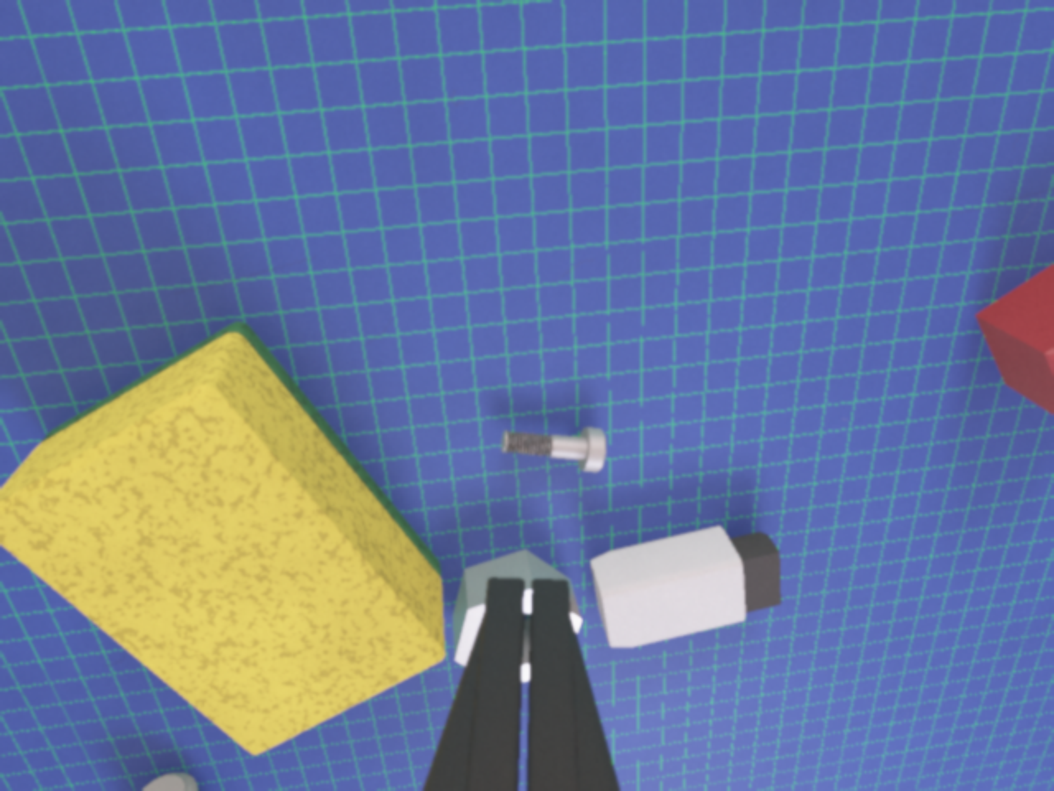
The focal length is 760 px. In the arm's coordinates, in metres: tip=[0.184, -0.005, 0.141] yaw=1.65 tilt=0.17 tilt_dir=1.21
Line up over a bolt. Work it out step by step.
Bolt: at (560, 447)
Spot straight below the gripper: (490, 418)
Gap right in the image ~ 0.018 m
Gap up in the image ~ -0.005 m
Image right, in the arm's axes = (cos(yaw), sin(yaw)) = (cos(1.65), sin(1.65)) = (-0.079, 0.997)
Image up, in the arm's axes = (-sin(yaw), cos(yaw)) = (-0.997, -0.079)
Move = gap right * image right + gap up * image up = 0.018 * (-0.079, 0.997) + (-0.005) * (-0.997, -0.079) = (0.004, 0.018) m
Goal = tip + move = (0.184, -0.005) + (0.004, 0.018) = (0.188, 0.013) m
Length of the move = sqrt(0.004**2 + 0.018**2) = 0.018 m
Lined up already (within 0.02 m)? 0.018 < 0.02, so yes
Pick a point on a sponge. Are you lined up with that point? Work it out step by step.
Sponge: at (229, 542)
Spot straight below the gripper: (490, 418)
Gap right in the image ~ -0.059 m
Gap up in the image ~ -0.007 m
Image right, in the arm's axes = (cos(yaw), sin(yaw)) = (cos(1.65), sin(1.65)) = (-0.079, 0.997)
Image up, in the arm's axes = (-sin(yaw), cos(yaw)) = (-0.997, -0.079)
Move = gap right * image right + gap up * image up = -0.059 * (-0.079, 0.997) + (-0.007) * (-0.997, -0.079) = (0.012, -0.058) m
Goal = tip + move = (0.184, -0.005) + (0.012, -0.058) = (0.196, -0.063) m
Length of the move = sqrt(0.012**2 + (-0.058)**2) = 0.059 m
Lined up (within 0.02 m)? 0.059 >= 0.02, so no
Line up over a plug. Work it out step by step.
Plug: at (684, 584)
Spot straight below the gripper: (490, 418)
Gap right in the image ~ 0.053 m
Gap up in the image ~ -0.045 m
Image right, in the arm's axes = (cos(yaw), sin(yaw)) = (cos(1.65), sin(1.65)) = (-0.079, 0.997)
Image up, in the arm's axes = (-sin(yaw), cos(yaw)) = (-0.997, -0.079)
Move = gap right * image right + gap up * image up = 0.053 * (-0.079, 0.997) + (-0.045) * (-0.997, -0.079) = (0.041, 0.056) m
Goal = tip + move = (0.184, -0.005) + (0.041, 0.056) = (0.225, 0.051) m
Length of the move = sqrt(0.041**2 + 0.056**2) = 0.069 m
Lined up already (within 0.02 m)? 0.069 >= 0.02, so no
